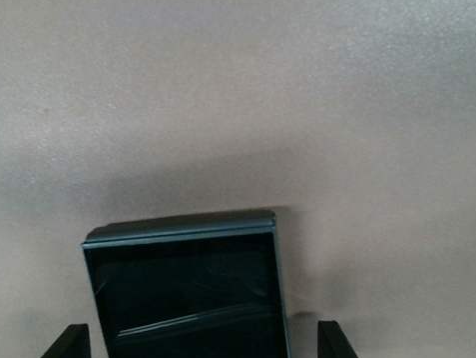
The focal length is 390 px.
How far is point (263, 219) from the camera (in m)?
0.130
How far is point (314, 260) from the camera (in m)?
0.147
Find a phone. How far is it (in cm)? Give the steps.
Location: (186, 287)
Endpoints: (103, 333), (285, 313)
Size in the image = √((285 - 103)² + (333 - 313)²) = 183 px
True size ≈ 6.6 cm
Distance = focal length × true size / size in the image = 390 × 6.6 / 183 = 14.1 cm
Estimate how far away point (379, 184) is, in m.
0.138
